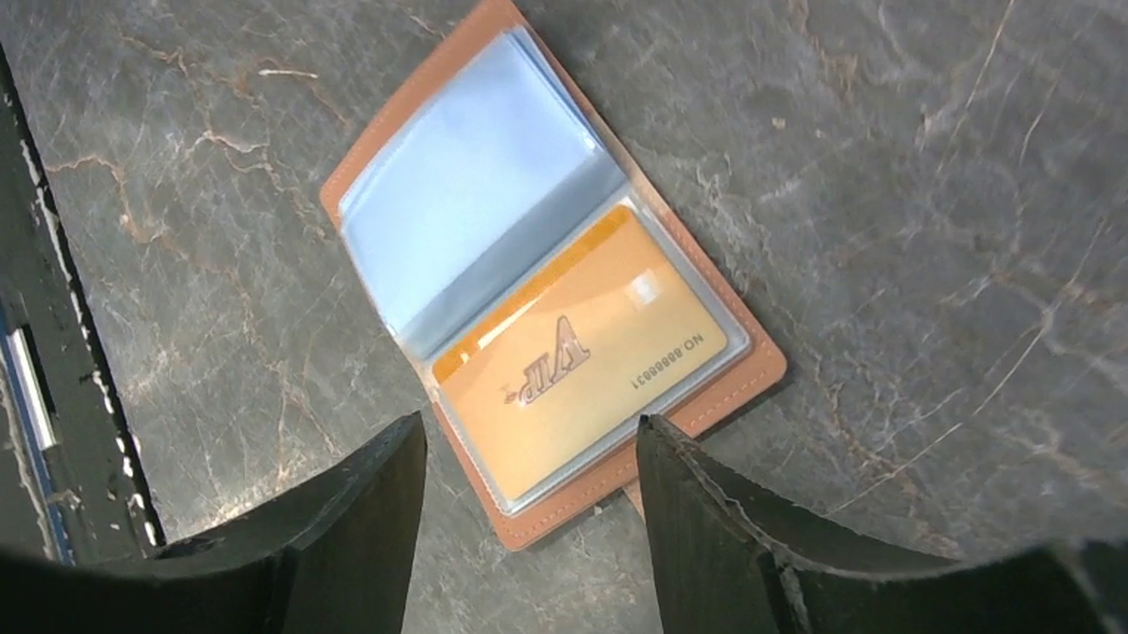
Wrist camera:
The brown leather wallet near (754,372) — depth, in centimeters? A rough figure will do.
Around 18 centimeters.
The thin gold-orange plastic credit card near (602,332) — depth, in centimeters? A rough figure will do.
Around 19 centimeters.
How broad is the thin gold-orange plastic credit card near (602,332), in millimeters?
Around 53 millimeters.
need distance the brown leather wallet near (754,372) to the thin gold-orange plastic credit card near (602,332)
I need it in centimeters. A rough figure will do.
Around 4 centimeters.
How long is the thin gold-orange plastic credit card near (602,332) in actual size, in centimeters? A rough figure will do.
Around 9 centimeters.
